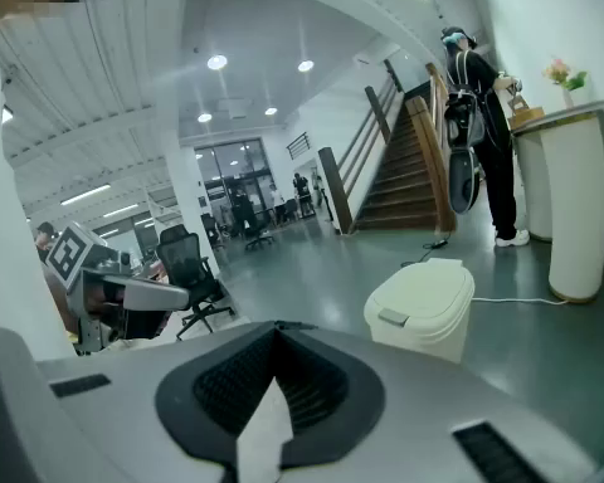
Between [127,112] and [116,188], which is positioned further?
[116,188]

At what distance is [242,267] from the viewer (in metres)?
2.747

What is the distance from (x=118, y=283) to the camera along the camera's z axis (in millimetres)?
151

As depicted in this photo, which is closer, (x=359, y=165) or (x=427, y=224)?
(x=427, y=224)

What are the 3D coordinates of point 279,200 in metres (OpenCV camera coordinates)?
(-0.567, -1.073, 4.861)

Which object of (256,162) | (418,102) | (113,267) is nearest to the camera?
(113,267)

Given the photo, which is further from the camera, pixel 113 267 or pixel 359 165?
pixel 359 165

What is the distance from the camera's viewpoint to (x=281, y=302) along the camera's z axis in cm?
149.2

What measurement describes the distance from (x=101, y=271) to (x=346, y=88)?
4403mm

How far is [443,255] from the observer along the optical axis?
4.431ft

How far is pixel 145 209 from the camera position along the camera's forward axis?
3.575m

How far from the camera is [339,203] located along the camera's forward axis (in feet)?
9.139

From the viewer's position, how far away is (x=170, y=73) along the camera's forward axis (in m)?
1.359

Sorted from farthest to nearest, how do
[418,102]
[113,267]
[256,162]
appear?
1. [256,162]
2. [418,102]
3. [113,267]

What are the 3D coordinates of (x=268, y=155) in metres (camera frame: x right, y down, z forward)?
(-0.842, -2.269, 4.618)

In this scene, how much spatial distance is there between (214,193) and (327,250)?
339.0 centimetres

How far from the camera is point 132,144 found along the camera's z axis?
7.590 ft

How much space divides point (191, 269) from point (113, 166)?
127.13 inches

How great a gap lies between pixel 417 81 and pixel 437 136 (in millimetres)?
4776

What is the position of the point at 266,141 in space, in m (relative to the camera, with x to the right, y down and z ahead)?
(-0.910, -2.669, 4.576)

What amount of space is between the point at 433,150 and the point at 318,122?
1791mm

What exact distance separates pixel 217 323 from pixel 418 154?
3.726 m

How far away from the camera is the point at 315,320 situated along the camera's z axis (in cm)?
116.5
